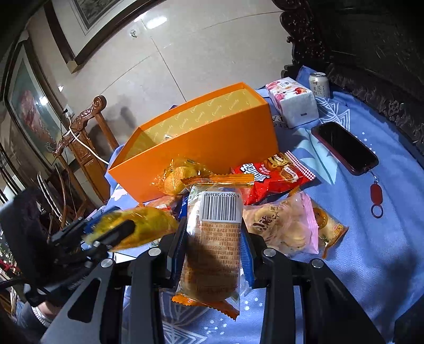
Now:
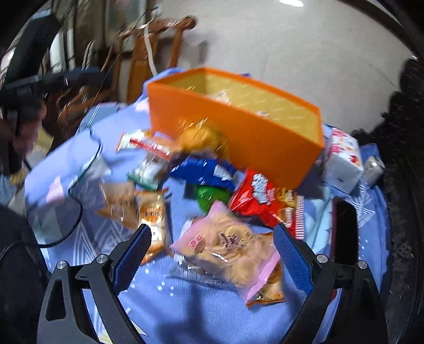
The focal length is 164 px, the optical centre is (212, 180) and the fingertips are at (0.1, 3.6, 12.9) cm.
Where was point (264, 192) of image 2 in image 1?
[257, 173]
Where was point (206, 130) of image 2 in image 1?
[179, 167]
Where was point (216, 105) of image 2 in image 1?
[171, 144]
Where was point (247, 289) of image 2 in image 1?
[309, 243]
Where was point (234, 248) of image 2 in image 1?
[272, 225]
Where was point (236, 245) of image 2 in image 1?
[271, 221]
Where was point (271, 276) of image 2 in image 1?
[319, 220]
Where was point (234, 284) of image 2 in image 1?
[297, 249]
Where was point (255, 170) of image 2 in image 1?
[238, 164]
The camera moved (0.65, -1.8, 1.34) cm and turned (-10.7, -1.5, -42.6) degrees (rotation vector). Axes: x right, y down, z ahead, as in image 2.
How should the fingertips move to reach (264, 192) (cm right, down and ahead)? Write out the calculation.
In image 1: (257, 173)
Lens distortion: small
With the camera's turn undone = (257, 173) rotated by (10.7, 1.5, 42.6) degrees = (265, 179)
Parallax in y = 179 − 192 = -13 px
Pixels from centre = 179 − 180 = -1 px
Depth = (focal length × move down − pixels from centre × move ahead) ÷ parallax = (164 × (-1.8) − (-1) × 1.34) ÷ (-13) = (-295.2 − (-1.34)) ÷ (-13) = -293.86 ÷ (-13) = 22.6 cm
Right of the camera = (x − centre x) × depth ÷ focal length = (264 − 212) × 22.6 ÷ 164 = 7.2 cm
Down from the camera = (y − centre y) × depth ÷ focal length = (192 − 180) × 22.6 ÷ 164 = 1.7 cm
From the fingertips = (right, down, depth) − fingertips = (7.2, 1.7, 22.6) − (0.1, 3.6, 12.9) = (7.1, -1.9, 9.7) cm
Between the fingers? no
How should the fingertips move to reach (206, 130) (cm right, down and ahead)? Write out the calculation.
In image 1: (179, 167)
Lens distortion: too large to triangulate
Depth by eye ≈ 23.8 cm
Right of the camera = (x − centre x) × depth ÷ focal length = (206 − 212) × 23.8 ÷ 164 = -0.9 cm
Down from the camera = (y − centre y) × depth ÷ focal length = (130 − 180) × 23.8 ÷ 164 = -7.3 cm
From the fingertips = (right, down, depth) − fingertips = (-0.9, -7.3, 23.8) − (0.1, 3.6, 12.9) = (-1.0, -10.9, 10.9) cm
Between the fingers? no
